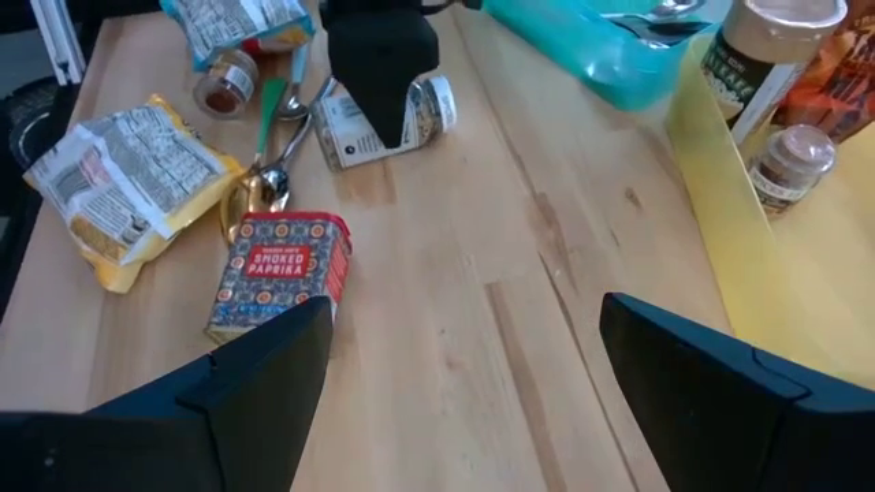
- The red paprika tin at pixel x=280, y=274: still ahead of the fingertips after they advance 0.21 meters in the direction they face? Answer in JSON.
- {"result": false}
